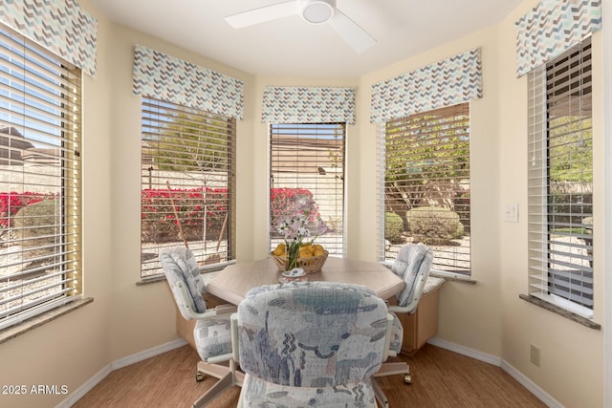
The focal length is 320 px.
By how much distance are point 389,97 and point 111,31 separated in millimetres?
2211

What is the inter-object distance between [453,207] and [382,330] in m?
1.85

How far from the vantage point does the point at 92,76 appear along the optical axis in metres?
2.06

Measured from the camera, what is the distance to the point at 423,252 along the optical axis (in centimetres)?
196

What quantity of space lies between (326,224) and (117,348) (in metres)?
1.99

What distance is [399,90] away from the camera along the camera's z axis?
282 centimetres

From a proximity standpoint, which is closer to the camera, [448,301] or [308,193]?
[448,301]

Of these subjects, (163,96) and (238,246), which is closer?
(163,96)

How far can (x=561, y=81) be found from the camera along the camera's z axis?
190cm

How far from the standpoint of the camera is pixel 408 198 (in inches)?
112

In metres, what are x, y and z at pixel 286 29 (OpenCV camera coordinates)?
(-0.14, -1.25, 2.31)

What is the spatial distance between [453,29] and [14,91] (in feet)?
8.89

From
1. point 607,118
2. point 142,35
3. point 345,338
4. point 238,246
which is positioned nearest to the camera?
point 345,338

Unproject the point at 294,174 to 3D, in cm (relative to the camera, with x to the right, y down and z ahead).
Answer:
(-12, -30, 321)

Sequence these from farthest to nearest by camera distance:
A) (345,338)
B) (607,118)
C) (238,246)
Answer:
(238,246) > (607,118) > (345,338)

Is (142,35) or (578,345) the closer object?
(578,345)

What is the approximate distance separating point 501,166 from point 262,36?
1.99m

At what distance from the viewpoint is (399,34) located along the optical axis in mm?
2391

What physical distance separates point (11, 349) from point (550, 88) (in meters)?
3.24

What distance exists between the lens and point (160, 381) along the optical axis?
2109mm

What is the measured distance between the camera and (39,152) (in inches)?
70.0

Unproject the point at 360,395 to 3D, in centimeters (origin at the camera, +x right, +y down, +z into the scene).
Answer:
(19, 67, 113)

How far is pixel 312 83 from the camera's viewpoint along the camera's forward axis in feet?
10.4
